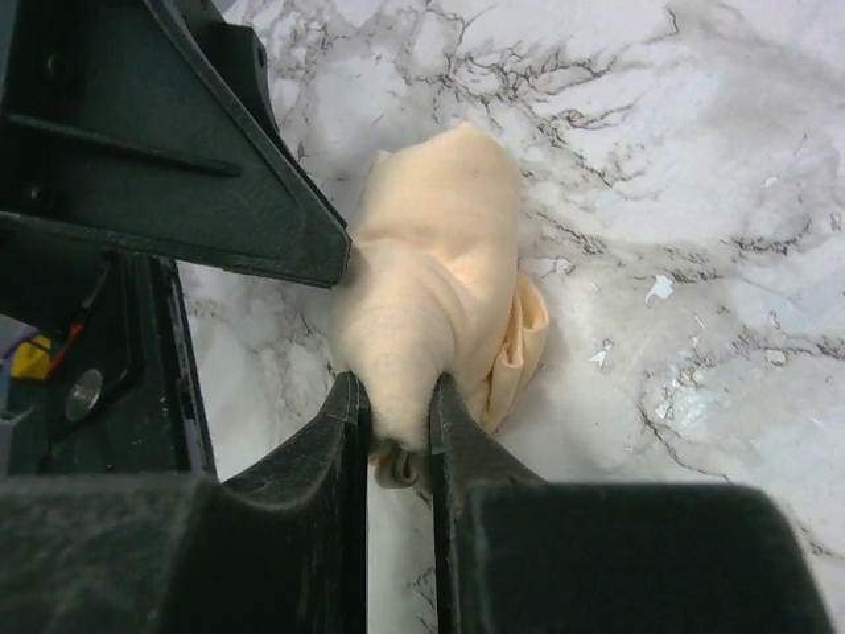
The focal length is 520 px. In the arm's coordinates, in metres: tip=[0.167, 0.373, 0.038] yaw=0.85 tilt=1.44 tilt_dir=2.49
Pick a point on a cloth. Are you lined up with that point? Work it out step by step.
Cloth: at (432, 300)
Where the gripper would land if lowered straight down: (406, 388)
Gap right in the image ≈ 0.019 m
Gap up in the image ≈ 0.013 m
Image right, in the arm's axes = (cos(yaw), sin(yaw)) = (cos(0.85), sin(0.85)) = (0.660, 0.751)
Image up, in the arm's axes = (-sin(yaw), cos(yaw)) = (-0.751, 0.660)
Move = gap right · image right + gap up · image up = 0.019 · (0.660, 0.751) + 0.013 · (-0.751, 0.660) = (0.003, 0.023) m
New position = tip + move = (0.167, 0.373) + (0.003, 0.023) = (0.170, 0.396) m
Length of the move = √(0.003² + 0.023²) = 0.023 m
Lined up (within 0.02 m)? 0.023 ≥ 0.02, so no
